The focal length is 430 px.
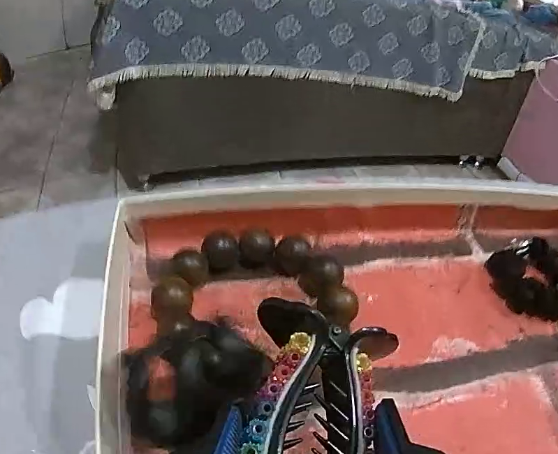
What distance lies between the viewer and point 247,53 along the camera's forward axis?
1259 millimetres

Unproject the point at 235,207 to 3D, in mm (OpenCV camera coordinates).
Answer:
(-22, -10, 225)

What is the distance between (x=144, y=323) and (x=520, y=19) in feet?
9.61

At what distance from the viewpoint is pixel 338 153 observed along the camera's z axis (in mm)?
1655

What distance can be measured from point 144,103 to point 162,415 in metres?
1.31

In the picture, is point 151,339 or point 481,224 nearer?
point 151,339

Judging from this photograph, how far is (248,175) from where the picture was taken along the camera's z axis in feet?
5.31

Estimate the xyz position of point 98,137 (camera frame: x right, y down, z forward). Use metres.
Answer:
(-0.807, -0.426, 1.805)

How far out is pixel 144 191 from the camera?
4.943 feet

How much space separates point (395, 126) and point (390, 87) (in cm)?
18.4

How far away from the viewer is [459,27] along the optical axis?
1373 mm

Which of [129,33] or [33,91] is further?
[33,91]

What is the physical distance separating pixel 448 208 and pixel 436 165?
1.74 metres

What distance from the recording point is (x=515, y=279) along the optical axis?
221 millimetres

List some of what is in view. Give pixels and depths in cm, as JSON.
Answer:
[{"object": "bed", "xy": [292, 31], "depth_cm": 125.8}, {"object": "brick-printed tray", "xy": [115, 311], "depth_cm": 17.3}]

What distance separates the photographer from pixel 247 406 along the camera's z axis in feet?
0.36

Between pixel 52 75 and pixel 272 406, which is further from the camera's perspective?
pixel 52 75

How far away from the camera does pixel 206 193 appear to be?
22.0 centimetres
